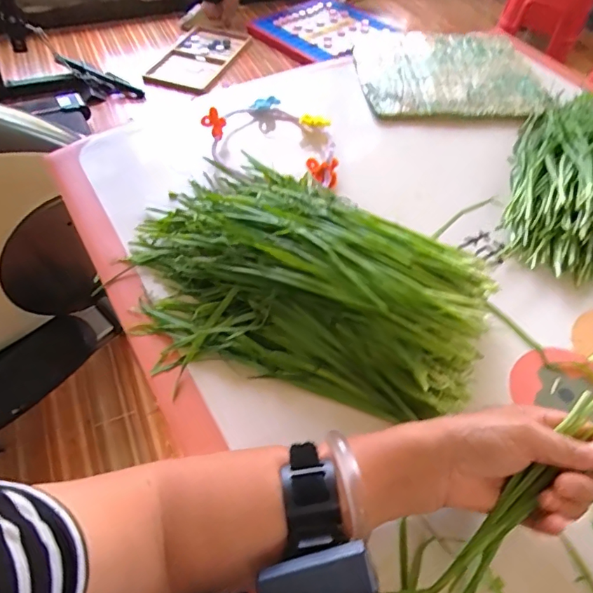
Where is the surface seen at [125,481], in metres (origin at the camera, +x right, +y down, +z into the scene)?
(-0.107, 0.116, 0.295)

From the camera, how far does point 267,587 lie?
0.916ft

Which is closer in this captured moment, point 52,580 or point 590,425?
point 52,580

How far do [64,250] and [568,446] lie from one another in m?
0.940

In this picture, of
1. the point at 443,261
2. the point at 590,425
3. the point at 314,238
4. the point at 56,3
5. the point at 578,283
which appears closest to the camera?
the point at 590,425

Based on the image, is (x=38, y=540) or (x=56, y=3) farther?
(x=56, y=3)

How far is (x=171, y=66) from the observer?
220.9cm

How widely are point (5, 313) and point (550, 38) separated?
2.703 meters

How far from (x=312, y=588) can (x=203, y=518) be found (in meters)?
0.078

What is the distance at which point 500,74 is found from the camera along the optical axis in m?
0.733

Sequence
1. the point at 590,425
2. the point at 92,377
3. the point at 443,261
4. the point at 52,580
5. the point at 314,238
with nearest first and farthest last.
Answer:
1. the point at 52,580
2. the point at 590,425
3. the point at 443,261
4. the point at 314,238
5. the point at 92,377

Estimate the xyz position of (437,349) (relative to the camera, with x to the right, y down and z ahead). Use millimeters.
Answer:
(111, 42, 372)

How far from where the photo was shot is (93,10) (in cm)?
232.3

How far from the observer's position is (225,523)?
298 mm

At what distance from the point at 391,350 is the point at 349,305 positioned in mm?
50

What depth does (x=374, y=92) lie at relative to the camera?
68.7 centimetres

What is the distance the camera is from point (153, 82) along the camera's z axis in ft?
6.858

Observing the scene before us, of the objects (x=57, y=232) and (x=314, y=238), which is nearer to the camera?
(x=314, y=238)

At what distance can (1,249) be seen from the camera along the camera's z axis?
34.38 inches

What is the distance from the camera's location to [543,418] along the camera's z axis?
1.079ft

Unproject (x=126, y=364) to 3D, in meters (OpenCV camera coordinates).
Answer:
(-0.395, 0.157, 1.096)

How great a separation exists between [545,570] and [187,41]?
257.6 cm

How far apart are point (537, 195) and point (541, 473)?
0.340 metres
